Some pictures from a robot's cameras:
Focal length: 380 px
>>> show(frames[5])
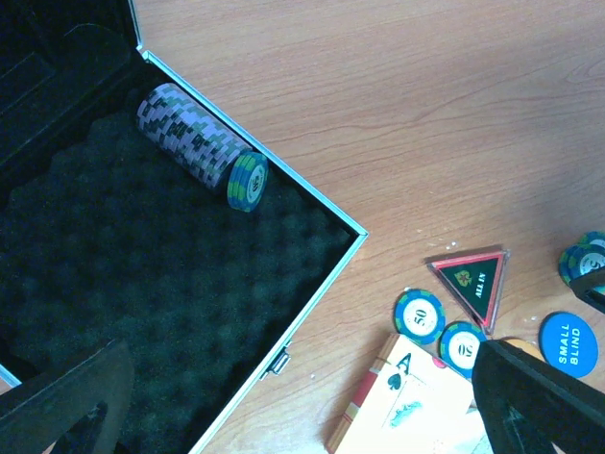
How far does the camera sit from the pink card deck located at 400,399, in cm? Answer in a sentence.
The z-distance from the camera to the pink card deck located at 400,399 is 24.6 cm.
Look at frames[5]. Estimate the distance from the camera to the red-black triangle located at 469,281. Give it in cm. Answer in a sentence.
Measured from the camera, the red-black triangle located at 469,281 is 29.1 cm away.
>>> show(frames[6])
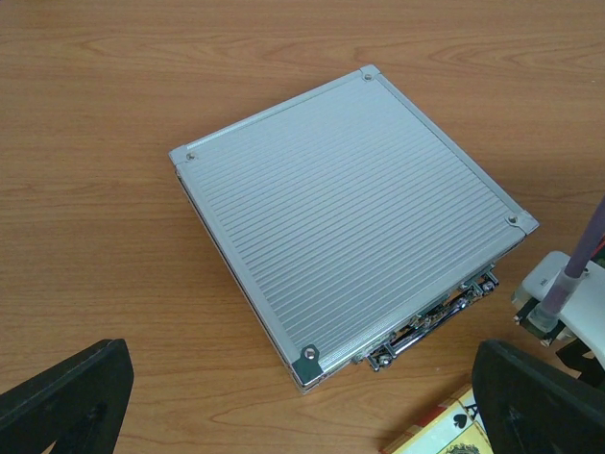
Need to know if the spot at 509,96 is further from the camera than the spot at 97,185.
yes
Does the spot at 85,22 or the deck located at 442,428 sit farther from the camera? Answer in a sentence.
Of the two, the spot at 85,22 and the deck located at 442,428, the farther is the spot at 85,22.
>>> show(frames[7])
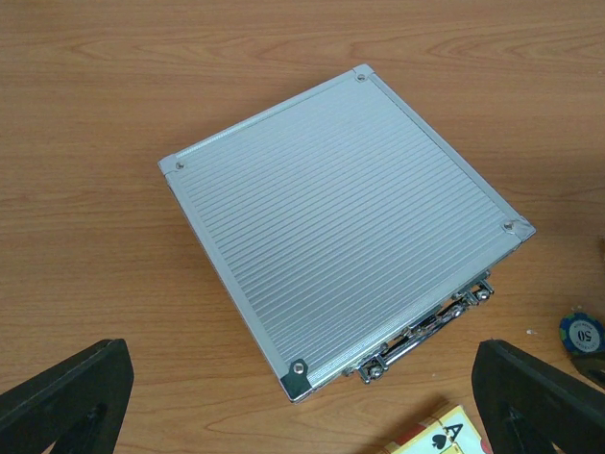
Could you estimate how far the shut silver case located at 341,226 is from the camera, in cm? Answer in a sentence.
The estimated depth of the shut silver case located at 341,226 from the camera is 26.9 cm.
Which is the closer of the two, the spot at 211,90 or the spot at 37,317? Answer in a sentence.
Of the spot at 211,90 and the spot at 37,317, the camera is closer to the spot at 37,317.
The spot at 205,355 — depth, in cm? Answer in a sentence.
The z-distance from the camera to the spot at 205,355 is 30.2 cm.
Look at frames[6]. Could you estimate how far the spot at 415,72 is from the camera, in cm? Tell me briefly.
The spot at 415,72 is at a depth of 43.3 cm.
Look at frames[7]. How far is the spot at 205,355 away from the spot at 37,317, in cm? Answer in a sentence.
The segment joining the spot at 205,355 and the spot at 37,317 has a length of 14.5 cm.
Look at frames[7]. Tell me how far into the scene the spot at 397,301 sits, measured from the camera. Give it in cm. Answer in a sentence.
From the look of it, the spot at 397,301 is 24.2 cm from the camera.
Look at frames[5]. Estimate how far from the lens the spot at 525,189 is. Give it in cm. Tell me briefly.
The depth of the spot at 525,189 is 32.2 cm.
